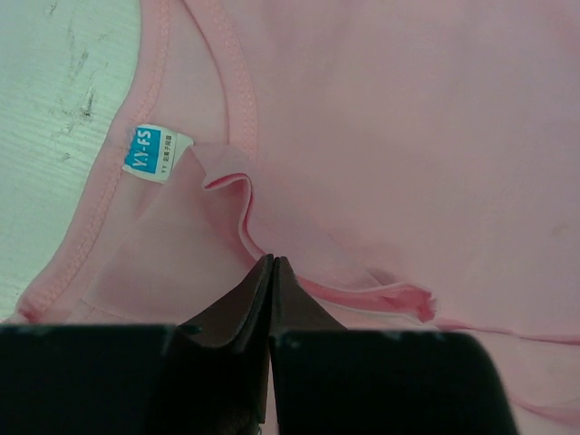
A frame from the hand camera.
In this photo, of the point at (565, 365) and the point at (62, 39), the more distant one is the point at (565, 365).
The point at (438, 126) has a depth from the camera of 20.9 cm.
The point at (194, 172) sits 17.3 cm from the camera.
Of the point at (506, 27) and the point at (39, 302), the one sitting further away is the point at (506, 27).
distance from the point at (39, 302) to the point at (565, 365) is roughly 32.2 cm
